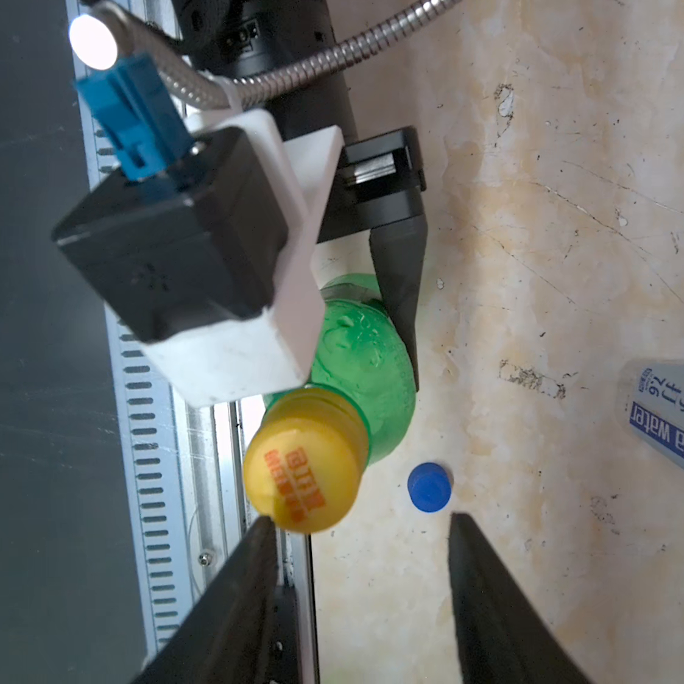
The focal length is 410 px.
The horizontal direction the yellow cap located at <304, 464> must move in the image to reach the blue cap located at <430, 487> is right.
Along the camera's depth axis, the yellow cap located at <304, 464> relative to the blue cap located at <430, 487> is closer.
